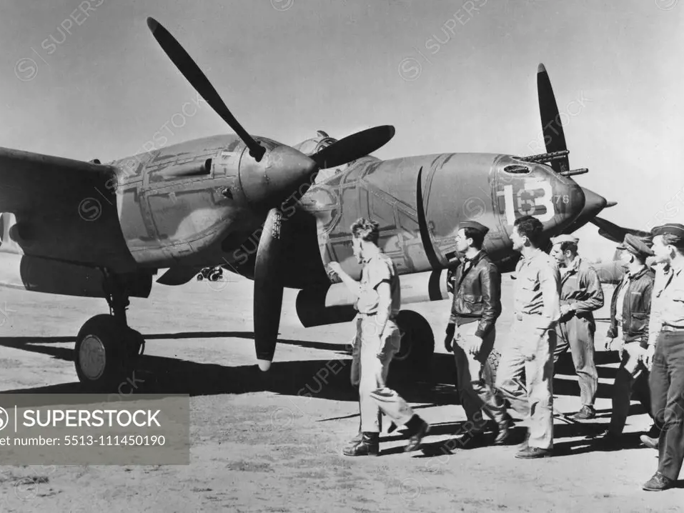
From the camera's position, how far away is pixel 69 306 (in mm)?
21124

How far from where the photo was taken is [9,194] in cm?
831

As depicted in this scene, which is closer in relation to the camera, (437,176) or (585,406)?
(585,406)

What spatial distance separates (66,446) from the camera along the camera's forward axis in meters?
5.82

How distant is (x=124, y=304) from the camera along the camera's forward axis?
29.3ft

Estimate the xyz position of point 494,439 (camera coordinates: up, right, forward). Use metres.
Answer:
(-1.77, 1.48, 6.24)

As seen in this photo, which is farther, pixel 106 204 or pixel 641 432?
pixel 106 204

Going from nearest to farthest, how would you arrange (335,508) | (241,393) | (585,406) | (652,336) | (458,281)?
1. (335,508)
2. (652,336)
3. (458,281)
4. (585,406)
5. (241,393)

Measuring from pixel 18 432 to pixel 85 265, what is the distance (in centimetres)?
306

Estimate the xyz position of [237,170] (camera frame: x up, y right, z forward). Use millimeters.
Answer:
(984, -1193, 7320)

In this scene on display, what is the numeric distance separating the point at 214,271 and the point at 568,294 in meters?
29.1

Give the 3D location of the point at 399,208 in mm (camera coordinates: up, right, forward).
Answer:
(655, 787, 8845)

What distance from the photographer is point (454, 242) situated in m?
8.59

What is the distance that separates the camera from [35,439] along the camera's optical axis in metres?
5.99

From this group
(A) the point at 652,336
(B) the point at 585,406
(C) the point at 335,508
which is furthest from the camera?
(B) the point at 585,406

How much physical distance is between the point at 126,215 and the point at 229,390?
2.73m

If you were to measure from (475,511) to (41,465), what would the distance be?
11.4 ft

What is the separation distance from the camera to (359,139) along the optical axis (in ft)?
28.5

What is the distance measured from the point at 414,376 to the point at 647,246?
472 cm

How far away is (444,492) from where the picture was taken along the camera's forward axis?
465 cm

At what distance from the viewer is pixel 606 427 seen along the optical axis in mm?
6855

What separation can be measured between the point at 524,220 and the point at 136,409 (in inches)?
191

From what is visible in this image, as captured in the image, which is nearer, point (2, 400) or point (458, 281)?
point (458, 281)
